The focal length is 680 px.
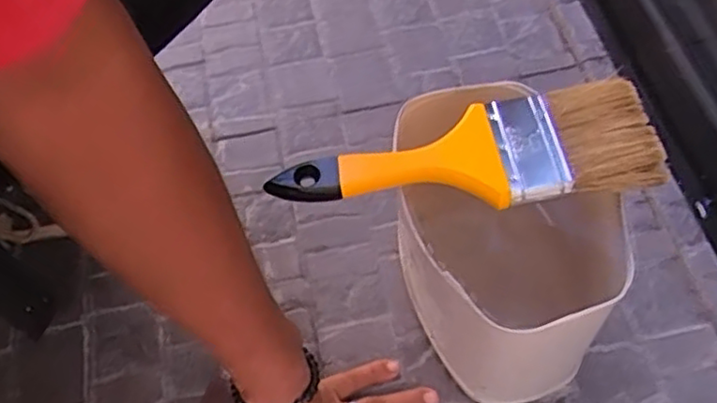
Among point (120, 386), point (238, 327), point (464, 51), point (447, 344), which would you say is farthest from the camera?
point (464, 51)

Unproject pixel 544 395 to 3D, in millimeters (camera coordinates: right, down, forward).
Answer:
(136, 142, 498)

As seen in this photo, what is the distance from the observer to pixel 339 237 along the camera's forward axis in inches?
23.45

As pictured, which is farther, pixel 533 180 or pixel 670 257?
pixel 670 257

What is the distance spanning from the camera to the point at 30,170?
0.985 feet

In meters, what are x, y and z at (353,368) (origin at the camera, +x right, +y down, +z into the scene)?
(-0.004, 0.129, 0.525)

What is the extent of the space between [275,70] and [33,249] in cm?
28.5

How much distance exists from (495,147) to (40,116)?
0.811 ft

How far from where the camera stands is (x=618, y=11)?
684 millimetres

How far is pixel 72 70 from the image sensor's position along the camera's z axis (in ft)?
0.913

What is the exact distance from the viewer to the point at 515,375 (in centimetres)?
45.2

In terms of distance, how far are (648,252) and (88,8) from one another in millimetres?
479

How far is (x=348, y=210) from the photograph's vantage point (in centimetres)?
60.8

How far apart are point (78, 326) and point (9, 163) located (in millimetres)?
300

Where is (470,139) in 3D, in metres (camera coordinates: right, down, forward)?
(0.068, -0.038, 0.415)

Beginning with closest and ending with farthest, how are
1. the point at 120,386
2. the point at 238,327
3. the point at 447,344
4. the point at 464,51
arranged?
the point at 238,327, the point at 447,344, the point at 120,386, the point at 464,51

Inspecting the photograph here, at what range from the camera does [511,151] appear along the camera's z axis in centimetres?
40.9

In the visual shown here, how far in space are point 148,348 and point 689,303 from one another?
439mm

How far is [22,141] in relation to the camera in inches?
11.43

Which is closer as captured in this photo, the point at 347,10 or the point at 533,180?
the point at 533,180

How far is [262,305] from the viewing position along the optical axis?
1.324 ft

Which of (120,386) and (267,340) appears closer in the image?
(267,340)

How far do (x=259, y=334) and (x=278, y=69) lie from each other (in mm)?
374
